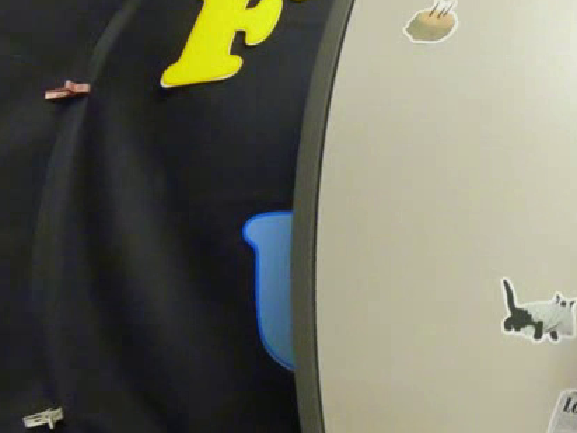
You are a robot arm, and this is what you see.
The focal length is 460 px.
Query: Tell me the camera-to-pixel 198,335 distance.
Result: approx. 0.786 metres
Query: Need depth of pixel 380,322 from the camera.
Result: approx. 0.286 metres
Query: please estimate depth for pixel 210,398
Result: approx. 0.769 metres
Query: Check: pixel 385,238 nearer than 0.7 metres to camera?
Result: yes
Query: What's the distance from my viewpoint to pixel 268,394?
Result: approx. 0.727 metres
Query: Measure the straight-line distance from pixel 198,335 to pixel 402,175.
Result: approx. 0.610 metres
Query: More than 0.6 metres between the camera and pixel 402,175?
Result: no
